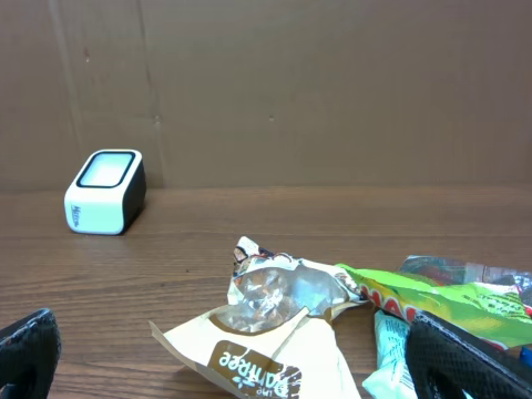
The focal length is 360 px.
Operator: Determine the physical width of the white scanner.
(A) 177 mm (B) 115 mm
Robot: B
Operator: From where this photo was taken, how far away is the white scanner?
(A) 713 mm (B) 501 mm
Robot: B
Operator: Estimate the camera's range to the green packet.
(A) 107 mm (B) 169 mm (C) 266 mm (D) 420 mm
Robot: C
